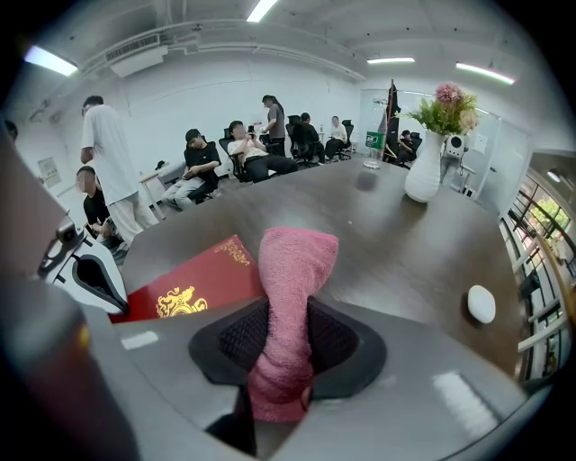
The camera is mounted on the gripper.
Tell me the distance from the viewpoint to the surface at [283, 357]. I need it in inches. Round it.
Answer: The surface at [283, 357] sits about 3 in away.
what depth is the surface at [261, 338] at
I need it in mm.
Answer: 83 mm, roughly.
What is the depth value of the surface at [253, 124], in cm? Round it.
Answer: 240 cm or so.
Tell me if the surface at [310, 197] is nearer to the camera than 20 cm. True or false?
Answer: False.
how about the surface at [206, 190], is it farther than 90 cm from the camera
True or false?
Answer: True.
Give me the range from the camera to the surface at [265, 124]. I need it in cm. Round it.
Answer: The camera is 250 cm from the surface at [265, 124].
